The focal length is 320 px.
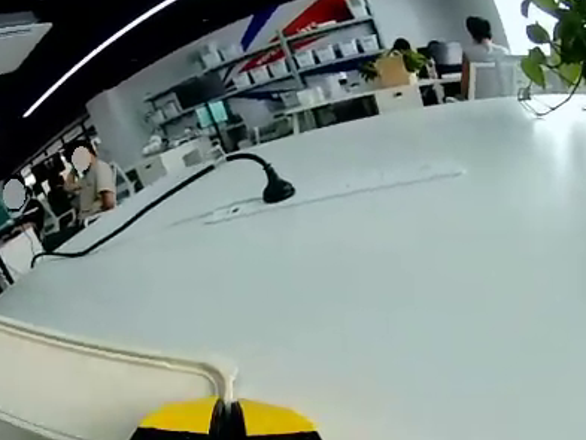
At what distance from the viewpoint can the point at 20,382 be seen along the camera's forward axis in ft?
0.27

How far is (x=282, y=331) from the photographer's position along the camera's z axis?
6.16 inches

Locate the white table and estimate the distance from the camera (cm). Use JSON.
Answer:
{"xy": [457, 303], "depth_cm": 13.8}

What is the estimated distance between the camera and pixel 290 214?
313 mm

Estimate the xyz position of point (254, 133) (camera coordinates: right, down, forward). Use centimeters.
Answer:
(-49.3, -118.5, 415.8)

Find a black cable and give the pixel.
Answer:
[169, 193]

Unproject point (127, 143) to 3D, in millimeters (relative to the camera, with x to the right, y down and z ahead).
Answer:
(-2902, -1459, 4996)

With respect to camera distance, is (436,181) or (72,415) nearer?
(72,415)

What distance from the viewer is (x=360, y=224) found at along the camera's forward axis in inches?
9.79

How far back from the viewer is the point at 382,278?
17.6 centimetres

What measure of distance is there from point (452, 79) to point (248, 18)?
12.173 feet

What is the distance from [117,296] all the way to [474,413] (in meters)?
0.28

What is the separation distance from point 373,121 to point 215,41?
513.5 centimetres

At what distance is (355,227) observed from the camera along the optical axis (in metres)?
0.25

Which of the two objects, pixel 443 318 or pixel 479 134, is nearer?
pixel 443 318

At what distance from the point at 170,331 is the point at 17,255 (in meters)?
1.84

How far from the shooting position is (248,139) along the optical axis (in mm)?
4392

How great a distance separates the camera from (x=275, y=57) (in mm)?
4658

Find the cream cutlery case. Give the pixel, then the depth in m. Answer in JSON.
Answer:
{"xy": [39, 375], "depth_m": 0.088}

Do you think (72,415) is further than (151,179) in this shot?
No
